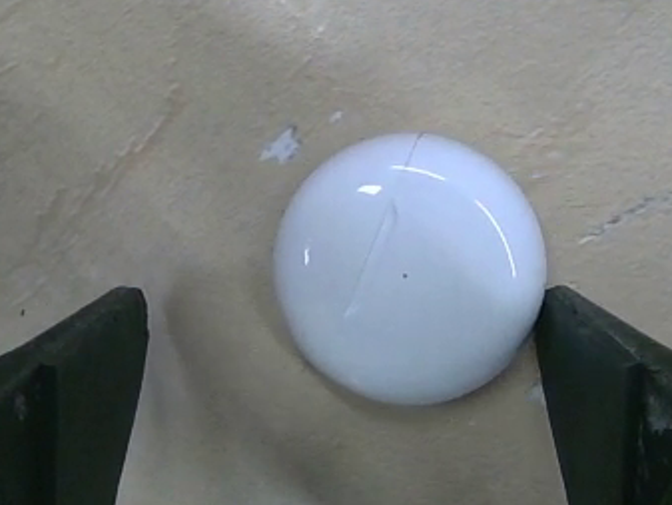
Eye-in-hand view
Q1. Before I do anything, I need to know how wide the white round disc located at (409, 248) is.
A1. 1.9 in

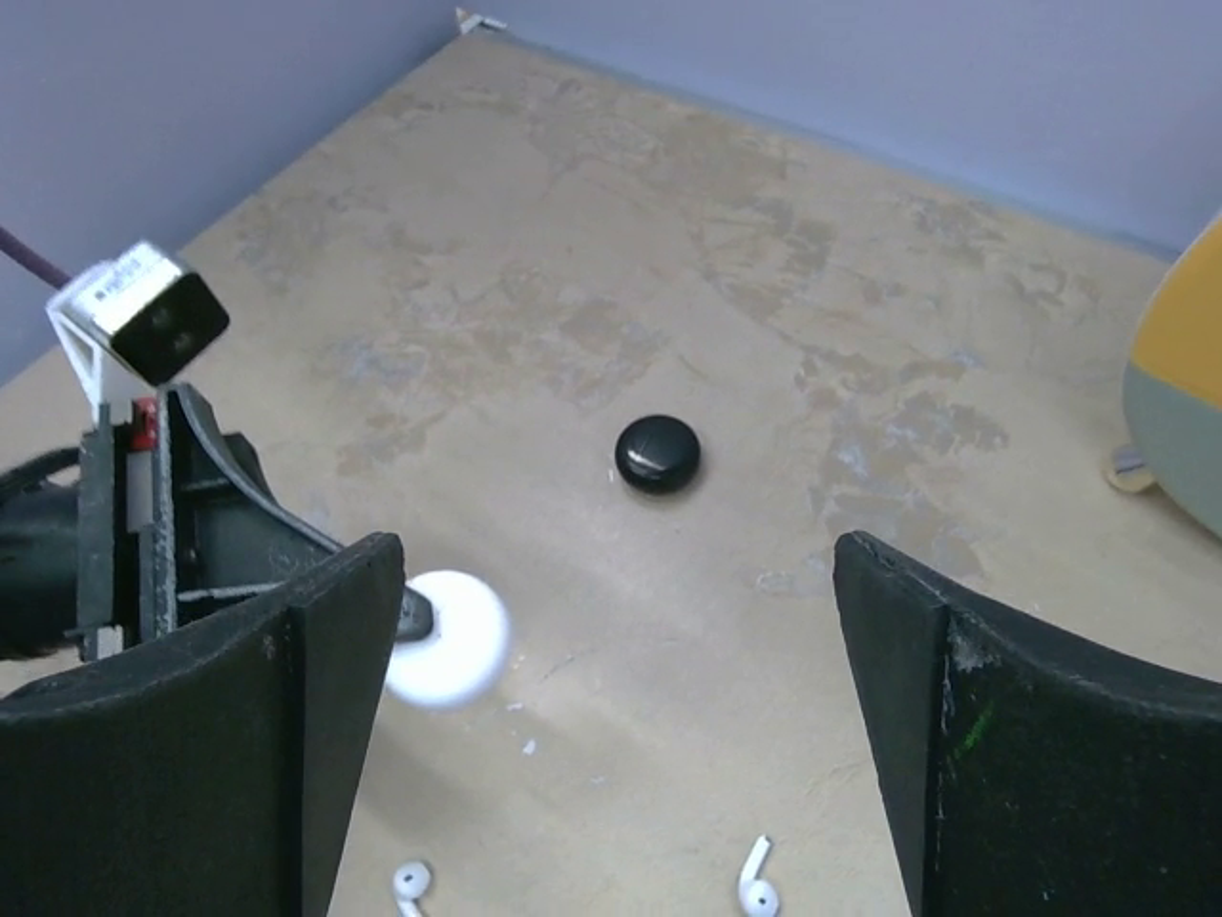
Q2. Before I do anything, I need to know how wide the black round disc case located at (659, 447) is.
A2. 1.9 in

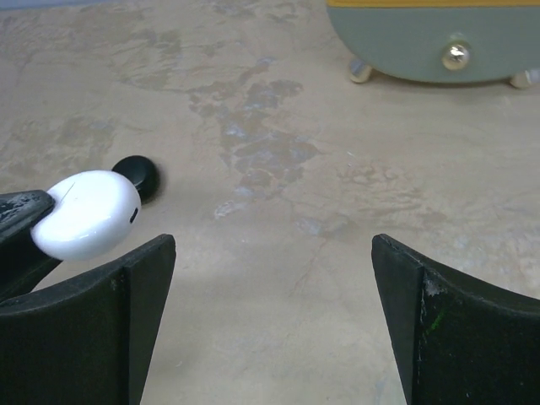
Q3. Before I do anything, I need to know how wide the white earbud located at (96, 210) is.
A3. 1.4 in

